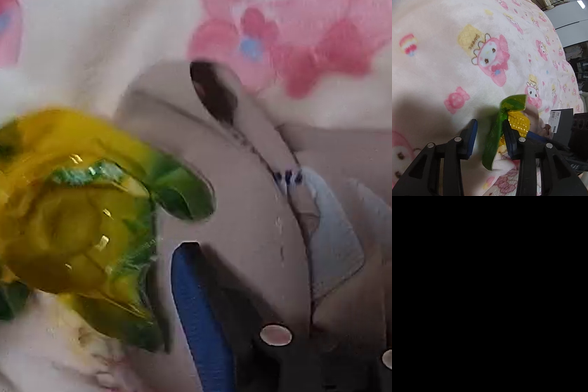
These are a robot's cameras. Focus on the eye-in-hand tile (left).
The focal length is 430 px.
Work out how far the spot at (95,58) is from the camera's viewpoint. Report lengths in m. around 0.154 m
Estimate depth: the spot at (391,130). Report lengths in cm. around 11.6 cm
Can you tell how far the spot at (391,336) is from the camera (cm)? around 10.3 cm
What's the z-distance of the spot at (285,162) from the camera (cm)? around 11.8 cm
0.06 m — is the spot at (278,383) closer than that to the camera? no
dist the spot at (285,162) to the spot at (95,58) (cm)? around 8.3 cm
